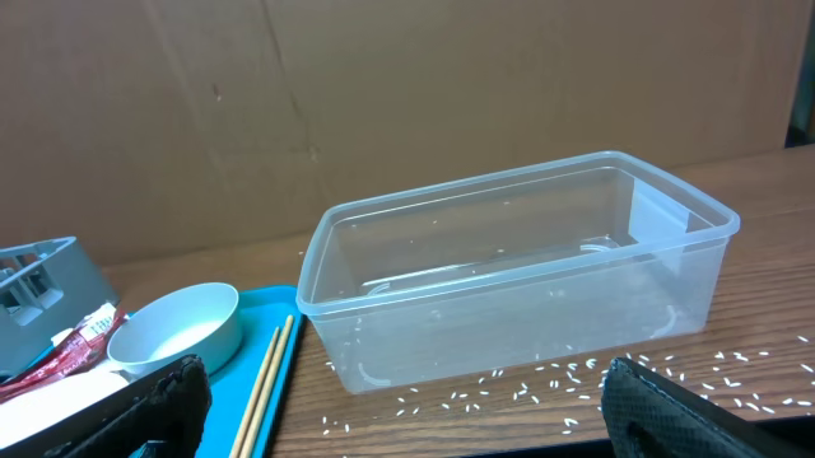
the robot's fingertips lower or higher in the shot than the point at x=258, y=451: higher
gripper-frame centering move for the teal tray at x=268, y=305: 16cm left and 21cm down
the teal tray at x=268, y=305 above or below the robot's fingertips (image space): above
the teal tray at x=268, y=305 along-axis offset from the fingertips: 32cm
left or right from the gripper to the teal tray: left
